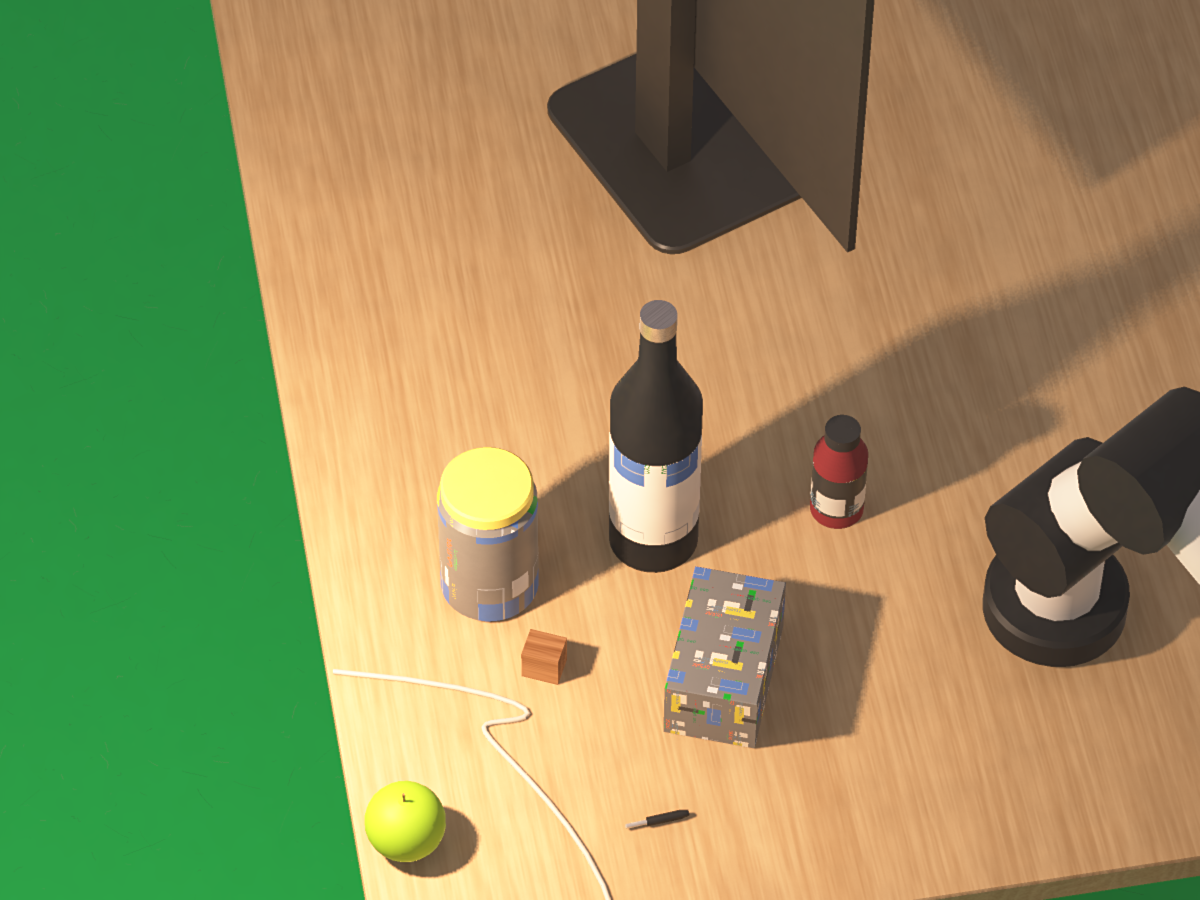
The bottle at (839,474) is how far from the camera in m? 3.78 m
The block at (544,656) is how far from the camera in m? 3.72 m
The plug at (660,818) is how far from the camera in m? 3.66 m
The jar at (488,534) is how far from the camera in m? 3.68 m
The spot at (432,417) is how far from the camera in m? 3.91 m
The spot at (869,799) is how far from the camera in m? 3.68 m
